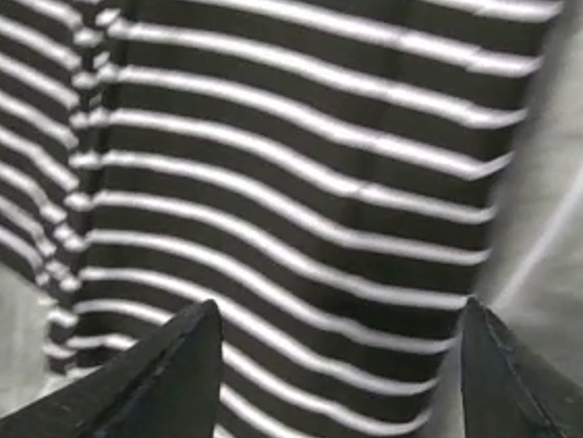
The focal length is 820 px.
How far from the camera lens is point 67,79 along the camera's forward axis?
19.8cm

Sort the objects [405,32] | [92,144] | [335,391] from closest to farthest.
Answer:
1. [405,32]
2. [335,391]
3. [92,144]

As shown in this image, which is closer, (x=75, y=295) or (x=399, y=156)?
(x=399, y=156)

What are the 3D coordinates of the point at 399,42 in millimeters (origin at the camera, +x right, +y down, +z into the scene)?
(20, -32, 148)

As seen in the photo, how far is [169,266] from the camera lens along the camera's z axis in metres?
0.188

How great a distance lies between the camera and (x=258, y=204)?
17.3 centimetres

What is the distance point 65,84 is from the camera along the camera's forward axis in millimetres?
200

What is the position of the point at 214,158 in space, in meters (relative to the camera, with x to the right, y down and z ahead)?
(-0.016, -0.013, 0.177)

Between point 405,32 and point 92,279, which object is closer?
point 405,32

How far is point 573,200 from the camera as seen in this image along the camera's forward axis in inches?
5.87

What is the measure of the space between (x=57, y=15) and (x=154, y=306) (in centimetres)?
7.2

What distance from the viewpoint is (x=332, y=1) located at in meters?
0.153

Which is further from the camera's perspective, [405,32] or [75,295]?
[75,295]

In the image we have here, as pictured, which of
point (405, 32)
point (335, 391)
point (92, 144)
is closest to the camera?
point (405, 32)

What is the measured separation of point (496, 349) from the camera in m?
0.115

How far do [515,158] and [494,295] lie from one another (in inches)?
1.14

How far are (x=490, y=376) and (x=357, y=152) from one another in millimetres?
59

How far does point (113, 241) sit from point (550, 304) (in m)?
0.099

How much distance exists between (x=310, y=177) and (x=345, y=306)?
2.7cm

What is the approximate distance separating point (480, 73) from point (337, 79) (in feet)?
0.093

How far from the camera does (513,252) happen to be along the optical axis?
15.8cm

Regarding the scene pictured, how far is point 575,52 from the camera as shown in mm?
142

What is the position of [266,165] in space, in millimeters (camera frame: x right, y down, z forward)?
(-5, -11, 169)
